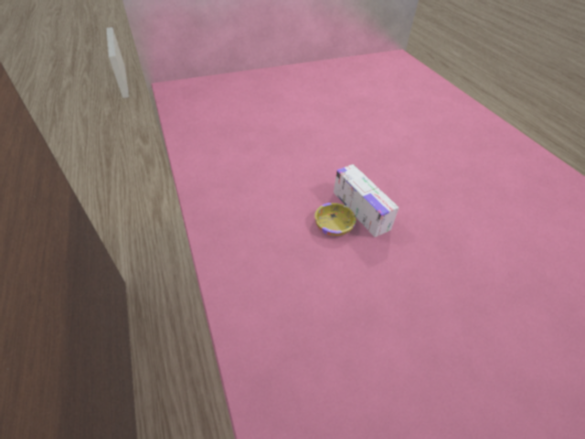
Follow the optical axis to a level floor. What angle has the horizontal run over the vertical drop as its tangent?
43°
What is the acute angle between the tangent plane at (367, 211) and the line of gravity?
0°
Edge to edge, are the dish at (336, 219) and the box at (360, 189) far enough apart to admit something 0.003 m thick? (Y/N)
Y
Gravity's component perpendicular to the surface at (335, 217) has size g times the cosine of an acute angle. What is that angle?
0°
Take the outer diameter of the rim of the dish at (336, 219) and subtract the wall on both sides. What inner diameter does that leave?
0.052 m
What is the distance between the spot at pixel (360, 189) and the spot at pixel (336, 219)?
0.056 m
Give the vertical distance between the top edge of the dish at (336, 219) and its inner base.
0.011 m
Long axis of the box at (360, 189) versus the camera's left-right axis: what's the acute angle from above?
61°
